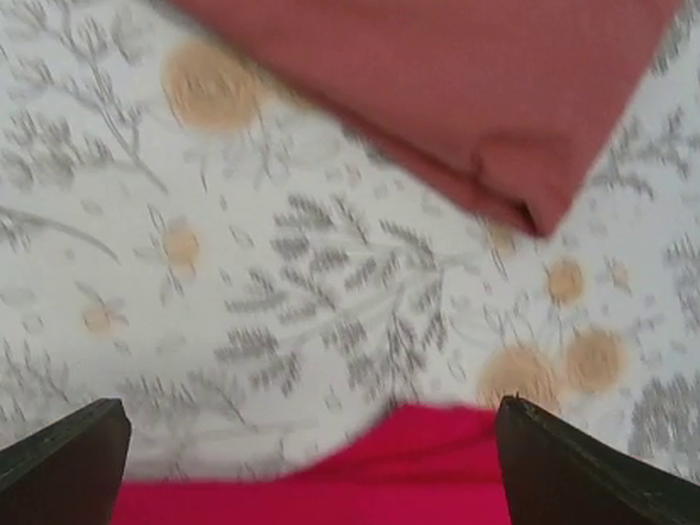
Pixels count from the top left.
> Tell me: the point at (624, 188) or the point at (21, 134), which is nearer the camera? Answer in a sentence.
Weighing the point at (624, 188) against the point at (21, 134) for camera distance, the nearer is the point at (21, 134).
> Tell me: the point at (82, 317) or the point at (290, 112), which is nearer the camera? Answer in a sentence.
Weighing the point at (82, 317) against the point at (290, 112) for camera distance, the nearer is the point at (82, 317).
> I'm checking: the point at (194, 463) further than 60 cm from the camera? Return a boolean.
false
> What distance separates the point at (283, 281) from the camera? Answer in a sentence.
The point at (283, 281) sits 26.8 cm from the camera.
> Does the gap between the lens and the point at (12, 144) exceed 40 cm? Return a boolean.
false
> Now find how far the point at (82, 317) is from the point at (194, 463). Answer in a sentence.
From the point at (194, 463) to the point at (82, 317) it is 6.9 cm.
> What is the Euclidean distance between the point at (283, 281) and the point at (290, 112)? Answer in a sentence.
The vector from the point at (283, 281) to the point at (290, 112) has a length of 7.0 cm.
> Measure the point at (21, 134) to the point at (624, 188), straight line. Answer in a sentence.
A string stretched from the point at (21, 134) to the point at (624, 188) would measure 26.3 cm.
